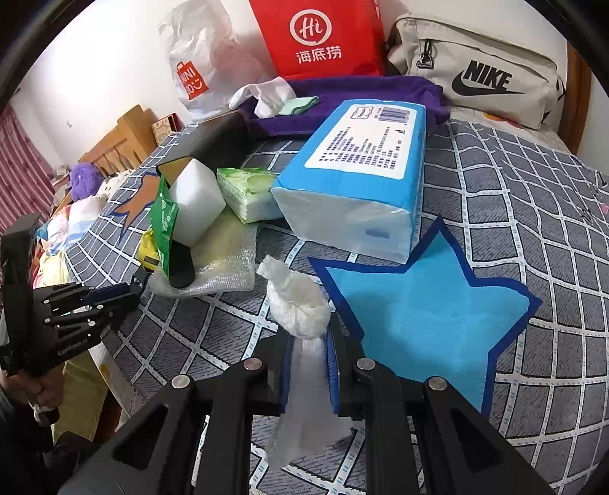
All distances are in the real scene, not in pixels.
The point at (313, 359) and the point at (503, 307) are 0.12 m apart.
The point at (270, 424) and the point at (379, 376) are 0.09 m apart.
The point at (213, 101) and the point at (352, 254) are 0.51 m apart.
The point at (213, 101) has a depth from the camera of 0.42 m.
